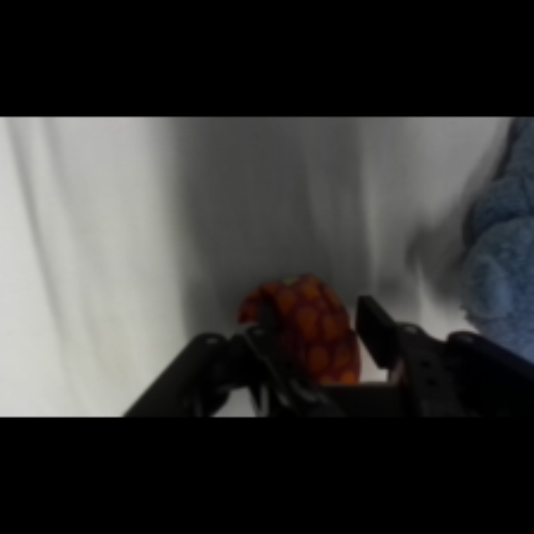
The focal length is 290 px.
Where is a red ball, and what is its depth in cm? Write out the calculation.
Position in the image: (303, 323)
Edges: (261, 285), (358, 362)
Size in the image = sqrt((358 - 261)^2 + (362 - 285)^2) = 124 px
Real size ≈ 6.0 cm
Distance from the camera = focal length * real size / size in the image = 290 * 6.0 / 124 = 14.0 cm
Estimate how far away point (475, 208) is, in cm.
16.5
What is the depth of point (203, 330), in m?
0.177
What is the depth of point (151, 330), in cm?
17.6
